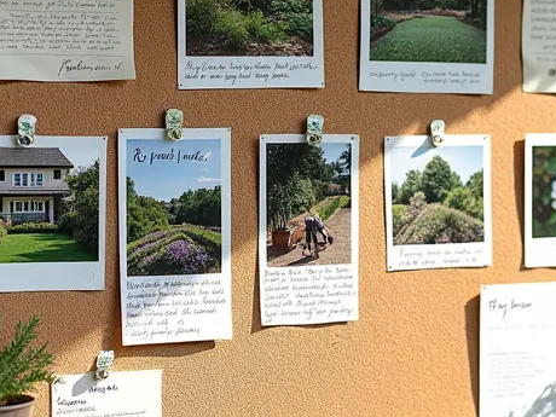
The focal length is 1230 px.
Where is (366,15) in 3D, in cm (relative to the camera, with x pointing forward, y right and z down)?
(209, 15, -33)

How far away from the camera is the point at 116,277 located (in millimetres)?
1973

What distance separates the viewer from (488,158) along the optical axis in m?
2.19

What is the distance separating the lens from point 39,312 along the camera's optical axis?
1935mm

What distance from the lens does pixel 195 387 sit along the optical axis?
2.02 meters

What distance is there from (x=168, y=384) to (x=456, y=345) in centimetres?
53

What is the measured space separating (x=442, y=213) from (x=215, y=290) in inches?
17.2

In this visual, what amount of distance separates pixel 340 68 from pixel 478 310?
1.64 feet

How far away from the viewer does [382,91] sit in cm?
211

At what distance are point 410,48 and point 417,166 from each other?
204 mm

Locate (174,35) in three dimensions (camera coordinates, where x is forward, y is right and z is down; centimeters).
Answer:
(199, -17, -28)

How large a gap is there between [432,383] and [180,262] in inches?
20.1

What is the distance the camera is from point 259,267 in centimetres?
205

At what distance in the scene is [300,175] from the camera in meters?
2.07

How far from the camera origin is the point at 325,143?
2.08 metres

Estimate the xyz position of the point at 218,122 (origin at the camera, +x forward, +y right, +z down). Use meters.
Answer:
(2.02, -0.10, -0.14)

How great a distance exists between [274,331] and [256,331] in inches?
1.2

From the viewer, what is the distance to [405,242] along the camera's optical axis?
2.14m
